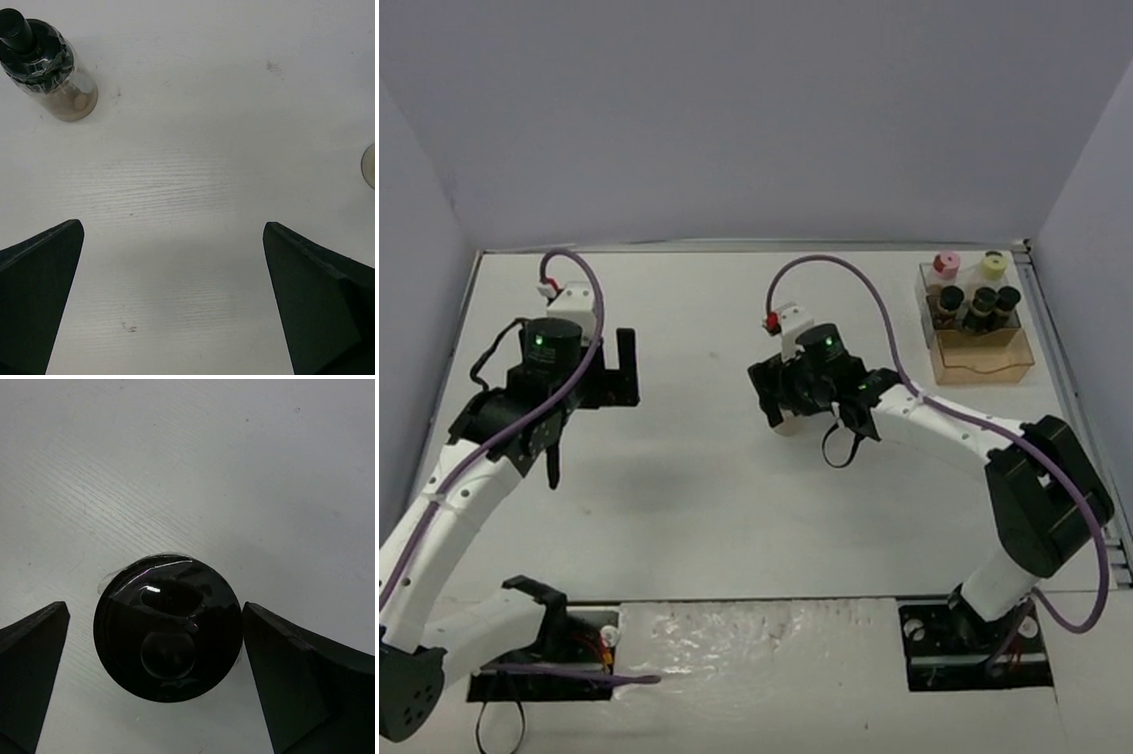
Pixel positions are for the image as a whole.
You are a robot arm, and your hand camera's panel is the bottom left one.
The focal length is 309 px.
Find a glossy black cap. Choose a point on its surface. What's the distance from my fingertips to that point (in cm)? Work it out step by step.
Where the fingertips would meet: at (152, 608), depth: about 14.9 cm
Glossy black cap: at (167, 627), depth: about 11.8 cm
Forward = object depth - fingertip depth = 11.8 - 14.9 = -3.1 cm
Right of the fingertips: about 0.6 cm
Down from the fingertips: about 0.3 cm
Distance = sqrt(forward^2 + right^2 + down^2) = sqrt((-3.1)^2 + 0.6^2 + 0.3^2) = 3.2 cm
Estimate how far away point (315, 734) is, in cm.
7.9
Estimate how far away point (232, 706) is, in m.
0.228
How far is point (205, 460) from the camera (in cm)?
23.1
